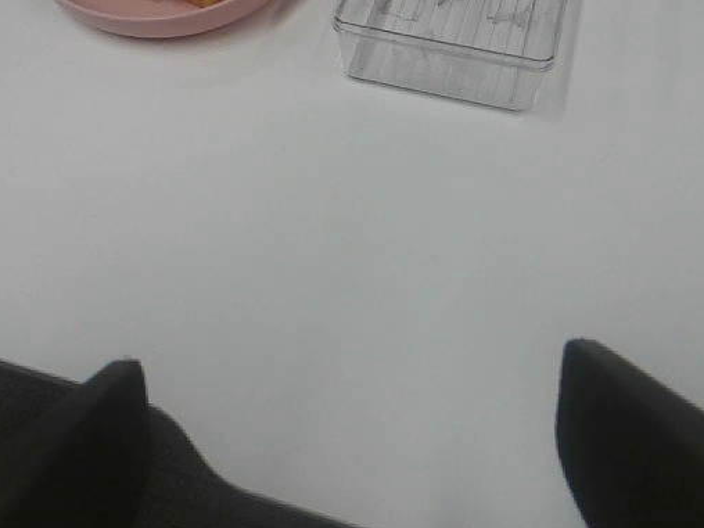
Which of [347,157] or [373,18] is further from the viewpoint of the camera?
[373,18]

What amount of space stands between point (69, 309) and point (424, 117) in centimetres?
23.7

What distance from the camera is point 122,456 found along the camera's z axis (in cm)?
10.8

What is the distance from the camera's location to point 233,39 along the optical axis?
466mm

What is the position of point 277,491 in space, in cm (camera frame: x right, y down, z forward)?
(-3.4, 10.5, 32.9)

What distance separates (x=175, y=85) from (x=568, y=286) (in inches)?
10.80

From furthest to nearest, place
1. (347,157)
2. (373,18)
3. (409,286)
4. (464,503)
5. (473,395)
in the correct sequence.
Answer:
(373,18), (347,157), (409,286), (473,395), (464,503)

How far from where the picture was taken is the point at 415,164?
415 mm

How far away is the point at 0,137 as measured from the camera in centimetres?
42.7

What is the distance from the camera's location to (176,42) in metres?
0.46

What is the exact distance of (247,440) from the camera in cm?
34.0

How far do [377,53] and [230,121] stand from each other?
101 millimetres

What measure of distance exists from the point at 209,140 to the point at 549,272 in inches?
8.50

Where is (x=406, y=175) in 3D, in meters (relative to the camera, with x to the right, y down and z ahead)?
(0.033, -0.053, 0.412)

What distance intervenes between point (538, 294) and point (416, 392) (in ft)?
0.28

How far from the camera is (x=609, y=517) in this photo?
10.6 cm

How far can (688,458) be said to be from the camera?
0.08 m

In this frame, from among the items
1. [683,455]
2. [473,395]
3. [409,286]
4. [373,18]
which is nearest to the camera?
[683,455]

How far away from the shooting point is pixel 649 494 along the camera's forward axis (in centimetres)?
9.4

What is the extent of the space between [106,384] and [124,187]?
0.33 meters

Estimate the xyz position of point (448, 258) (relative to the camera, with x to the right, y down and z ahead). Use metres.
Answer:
(0.053, -0.003, 0.385)

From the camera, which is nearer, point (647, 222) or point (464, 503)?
point (464, 503)

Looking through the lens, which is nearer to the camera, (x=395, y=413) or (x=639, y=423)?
(x=639, y=423)
